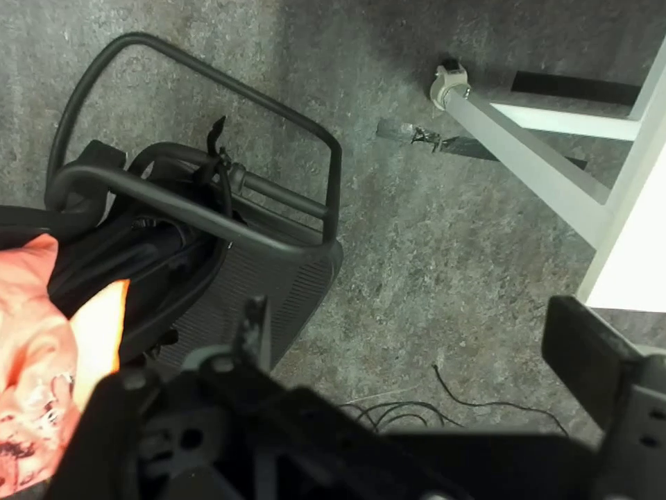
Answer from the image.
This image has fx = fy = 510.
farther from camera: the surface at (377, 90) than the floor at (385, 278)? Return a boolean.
false
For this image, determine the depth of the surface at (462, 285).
roughly 159.7 cm
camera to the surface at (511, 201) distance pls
roughly 147.0 cm
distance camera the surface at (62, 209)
roughly 62.6 cm
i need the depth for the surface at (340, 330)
roughly 164.8 cm
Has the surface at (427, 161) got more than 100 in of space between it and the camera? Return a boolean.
false
